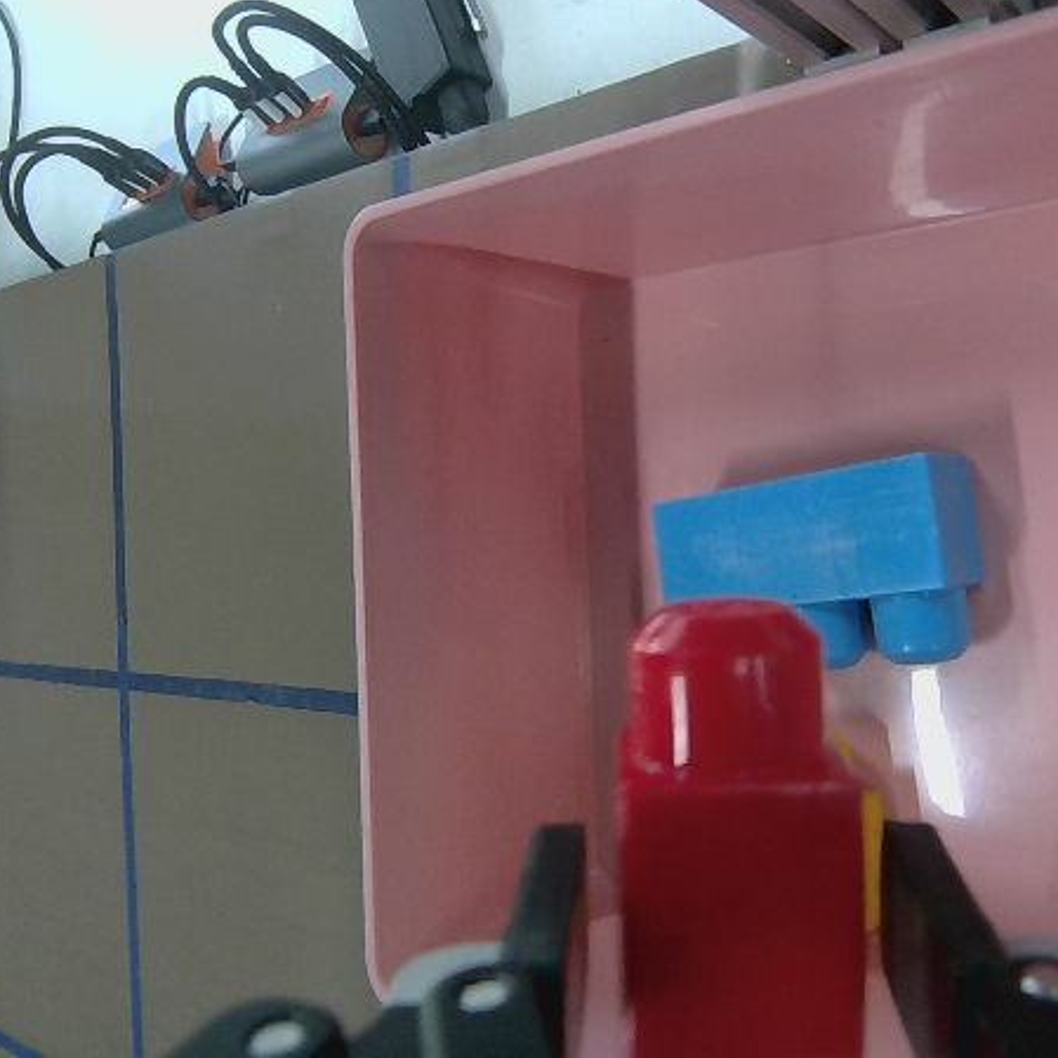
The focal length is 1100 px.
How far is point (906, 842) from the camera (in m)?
0.149
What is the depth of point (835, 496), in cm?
31.4
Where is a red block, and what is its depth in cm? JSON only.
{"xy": [731, 797], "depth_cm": 13.8}
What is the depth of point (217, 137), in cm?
63.2
